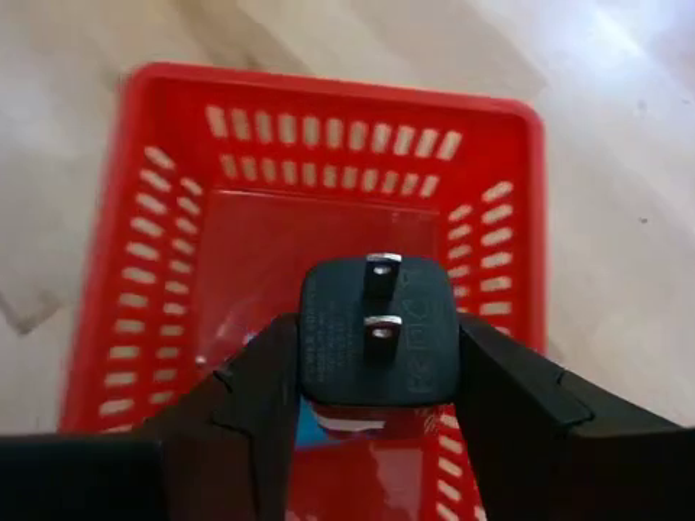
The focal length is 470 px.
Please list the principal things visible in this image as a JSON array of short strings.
["red plastic basket", "black power plug with two metal prongs", "black gripper fingers", "partly hidden blue item", "light wood-patterned surface"]
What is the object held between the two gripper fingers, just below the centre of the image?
A black power plug or charger
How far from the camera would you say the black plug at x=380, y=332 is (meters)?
0.088 m
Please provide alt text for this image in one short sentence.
A black gripper holds a two-pronged power plug above a red plastic basket.
